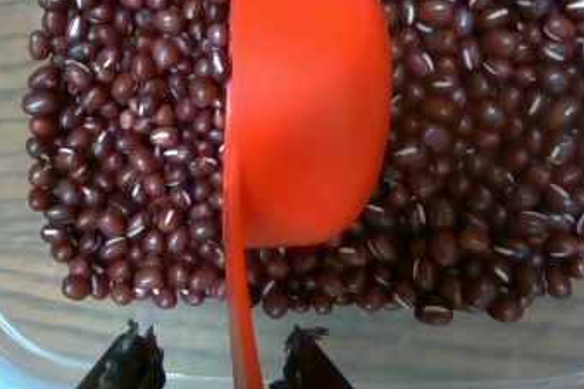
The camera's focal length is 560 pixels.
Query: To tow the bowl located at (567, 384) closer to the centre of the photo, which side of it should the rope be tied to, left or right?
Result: left
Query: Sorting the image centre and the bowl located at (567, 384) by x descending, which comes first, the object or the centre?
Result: the object
